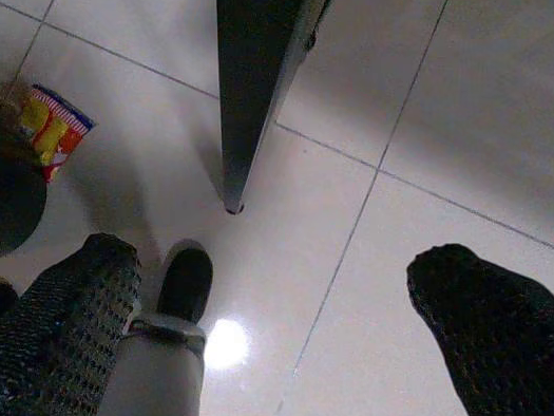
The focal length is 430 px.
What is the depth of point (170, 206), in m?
0.617
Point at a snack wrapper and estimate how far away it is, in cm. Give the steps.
Position in the image: (53, 125)
Endpoints: (22, 114), (70, 152)
Apparent size = sqrt((70 - 22)^2 + (152 - 114)^2) = 61 px
Real size: about 8.4 cm
Distance = focal length * real size / apparent size = 430 * 8.4 / 61 = 59.2 cm
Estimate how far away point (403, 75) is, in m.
0.640
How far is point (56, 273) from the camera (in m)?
0.078
